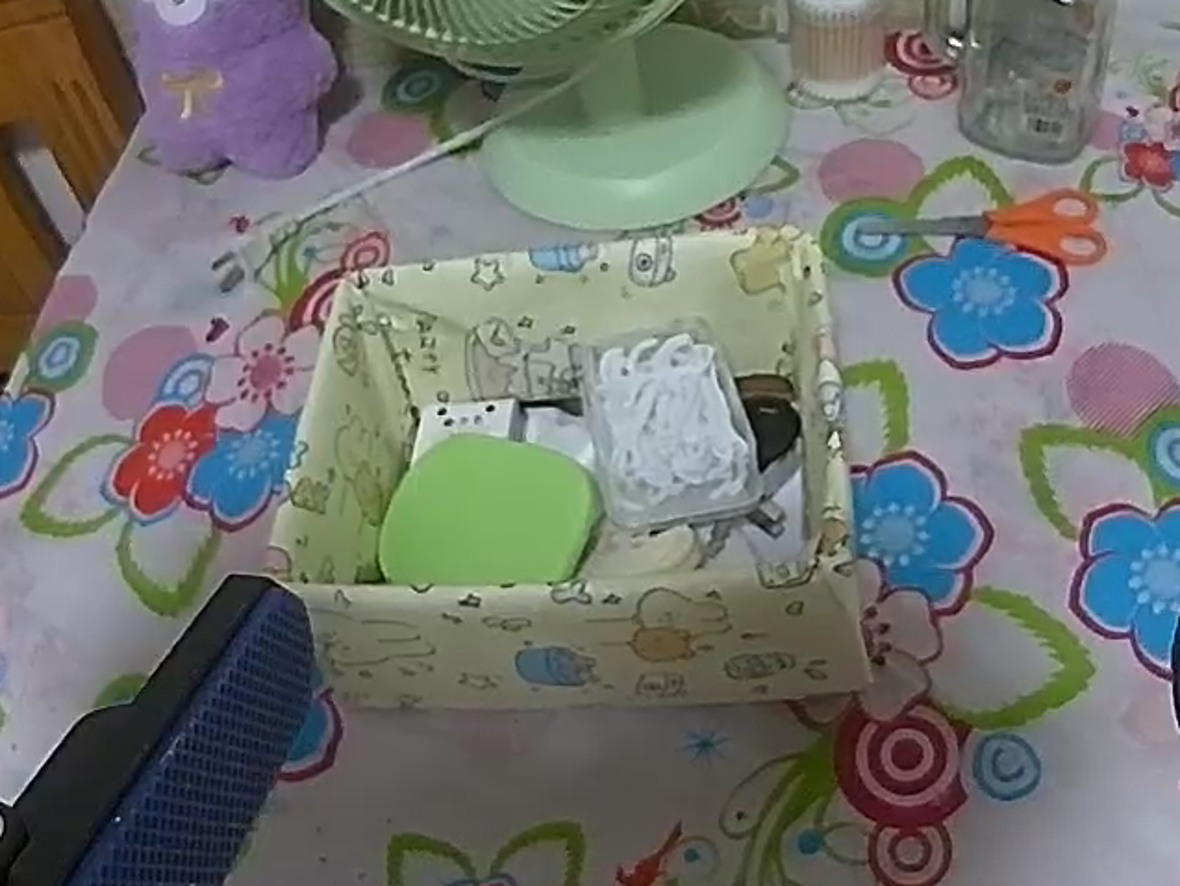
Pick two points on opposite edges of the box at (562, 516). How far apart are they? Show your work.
Physical size ≈ 17.5 cm
Edges: (539, 248), (578, 702)
Apparent size = √((578 - 539)² + (702 - 248)²) = 456 px
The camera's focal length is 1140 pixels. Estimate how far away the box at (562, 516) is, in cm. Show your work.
Depth = focal length × physical size / apparent size = 1140 × 17.5 / 456 = 43.8 cm
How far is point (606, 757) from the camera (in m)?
0.40
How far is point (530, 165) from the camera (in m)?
0.62
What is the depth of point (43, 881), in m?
0.07
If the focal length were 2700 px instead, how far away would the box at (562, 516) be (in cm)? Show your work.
Depth = focal length × physical size / apparent size = 2700 × 17.5 / 456 = 103.6 cm
